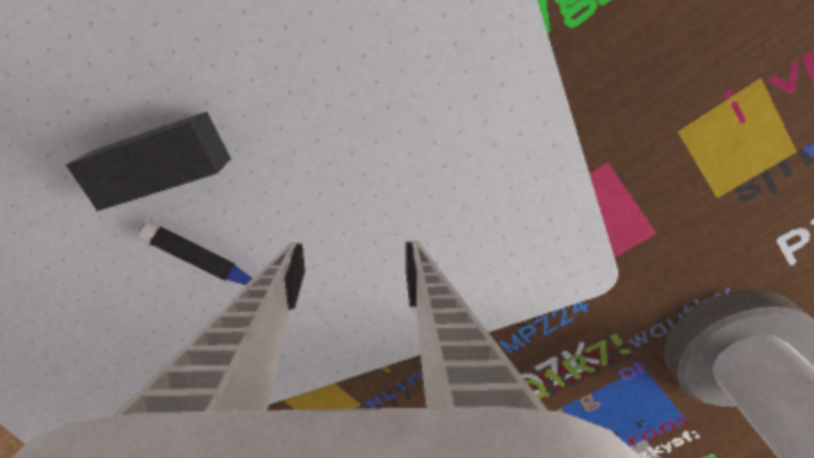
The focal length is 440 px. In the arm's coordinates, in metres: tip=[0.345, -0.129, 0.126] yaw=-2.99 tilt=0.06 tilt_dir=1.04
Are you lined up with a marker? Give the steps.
Marker: at (191, 253)
Going straight down, the gripper lands at: (369, 160)
Gap right in the picture ≈ -0.113 m
Gap up in the picture ≈ -0.058 m
Picture right, in the arm's axes = (cos(yaw), sin(yaw)) = (cos(-2.99), sin(-2.99)) = (-0.989, -0.151)
Picture up, in the arm's axes = (-sin(yaw), cos(yaw)) = (0.151, -0.989)
Move = gap right · picture right + gap up · picture up = -0.113 · (-0.989, -0.151) + (-0.058) · (0.151, -0.989) = (0.103, 0.074) m
Target = tip + move = (0.345, -0.129) + (0.103, 0.074) = (0.448, -0.055) m
Distance to move = √(0.103² + 0.074²) = 0.127 m
Lined up (within 0.02 m)? 0.127 ≥ 0.02, so no
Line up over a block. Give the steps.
Block: at (150, 163)
Going straight down, the gripper lands at: (369, 160)
Gap right in the picture ≈ -0.117 m
Gap up in the picture ≈ 0.008 m
Picture right, in the arm's axes = (cos(yaw), sin(yaw)) = (cos(-2.99), sin(-2.99)) = (-0.989, -0.151)
Picture up, in the arm's axes = (-sin(yaw), cos(yaw)) = (0.151, -0.989)
Move = gap right · picture right + gap up · picture up = -0.117 · (-0.989, -0.151) + 0.008 · (0.151, -0.989) = (0.117, 0.010) m
Target = tip + move = (0.345, -0.129) + (0.117, 0.010) = (0.462, -0.119) m
Distance to move = √(0.117² + 0.010²) = 0.117 m
Lined up already (within 0.02 m)? 0.117 ≥ 0.02, so no
